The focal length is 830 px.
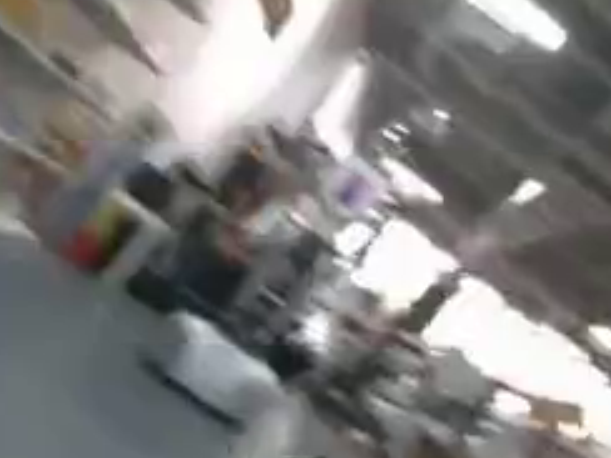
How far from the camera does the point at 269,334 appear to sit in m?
4.481

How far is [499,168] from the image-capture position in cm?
730.6

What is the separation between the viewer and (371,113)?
7.480 m

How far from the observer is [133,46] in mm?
3717

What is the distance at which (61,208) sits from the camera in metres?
4.683

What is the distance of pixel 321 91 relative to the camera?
750.1 centimetres

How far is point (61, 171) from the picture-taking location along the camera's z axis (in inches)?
171.93

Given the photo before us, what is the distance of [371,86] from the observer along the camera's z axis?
24.702ft

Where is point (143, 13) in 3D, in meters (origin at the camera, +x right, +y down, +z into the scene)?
(-0.696, -0.961, 3.996)

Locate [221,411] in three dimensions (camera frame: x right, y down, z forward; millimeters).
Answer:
(-366, 834, 3896)

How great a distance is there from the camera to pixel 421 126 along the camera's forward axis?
741.6 cm
